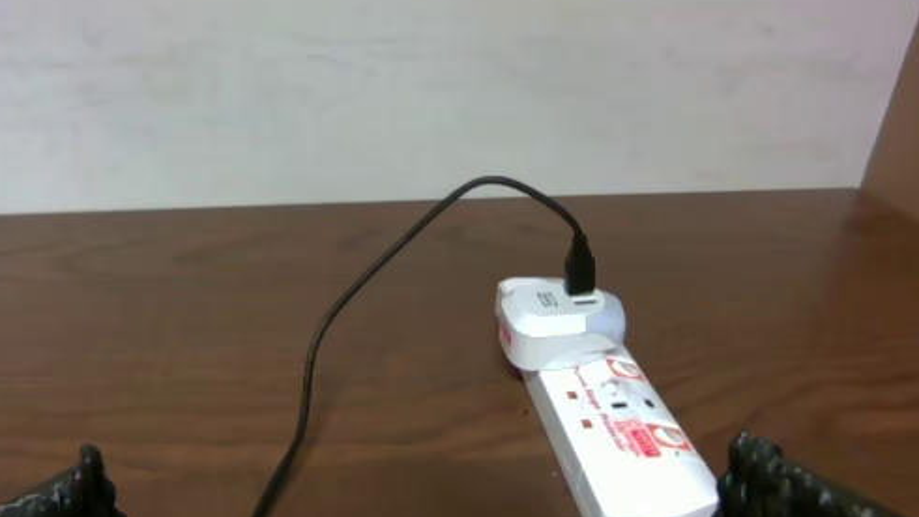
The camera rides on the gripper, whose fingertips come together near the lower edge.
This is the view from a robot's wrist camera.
In the photo, the socket seen at (618, 433) is found to the right of the gripper.
Projected onto the approach axis, the distance from the fingertips to the white adapter seen at (551, 317) comes to 9 in.
The socket seen at (618, 433) lies ahead of the gripper tips, along the gripper axis, by 7 in.
Aligning the TCP with the white adapter seen at (551, 317) requires a shift to the right.
